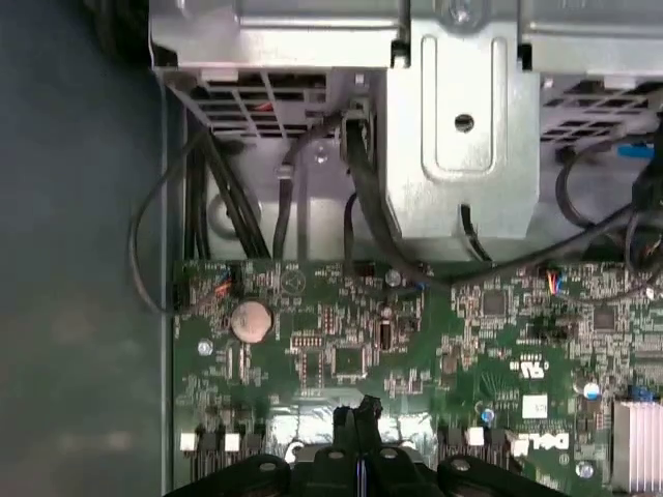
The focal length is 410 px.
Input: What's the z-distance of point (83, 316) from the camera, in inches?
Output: 5.3 in
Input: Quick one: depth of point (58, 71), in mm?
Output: 120 mm
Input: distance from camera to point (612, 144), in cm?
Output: 21.1 cm
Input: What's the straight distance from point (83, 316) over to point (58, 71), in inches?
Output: 3.0 in
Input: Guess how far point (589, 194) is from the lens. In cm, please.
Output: 22.7 cm
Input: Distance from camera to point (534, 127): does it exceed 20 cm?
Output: nope
